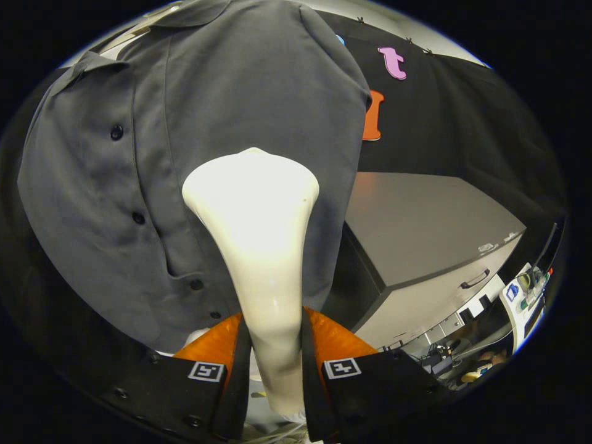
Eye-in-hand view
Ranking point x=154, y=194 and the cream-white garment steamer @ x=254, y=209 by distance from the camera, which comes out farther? point x=154, y=194
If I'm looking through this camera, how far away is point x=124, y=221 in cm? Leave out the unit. 14.5
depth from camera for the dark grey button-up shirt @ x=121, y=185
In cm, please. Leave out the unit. 13.2
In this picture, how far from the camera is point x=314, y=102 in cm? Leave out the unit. 16.3
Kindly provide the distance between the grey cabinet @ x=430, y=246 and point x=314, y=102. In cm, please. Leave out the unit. 23.4
